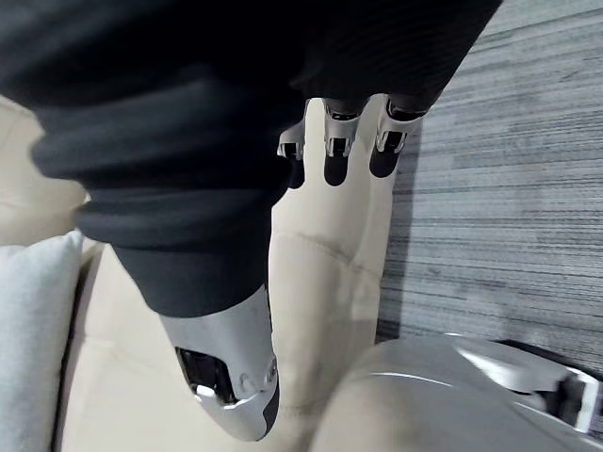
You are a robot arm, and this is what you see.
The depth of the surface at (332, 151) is 17.2 cm.
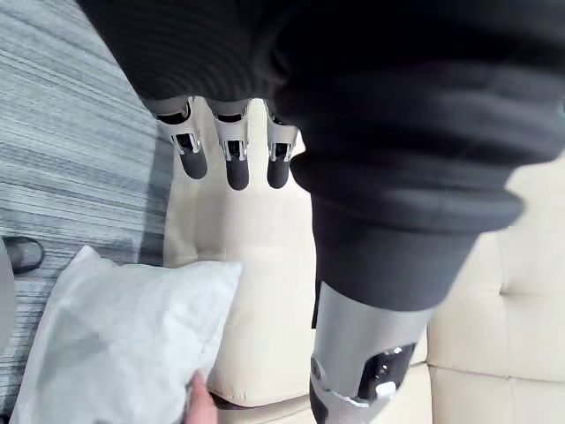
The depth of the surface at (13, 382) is 44.2 cm.
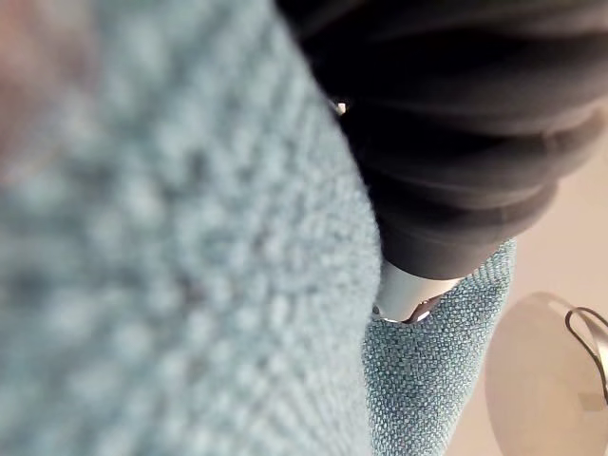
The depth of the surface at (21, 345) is 2.6 cm.
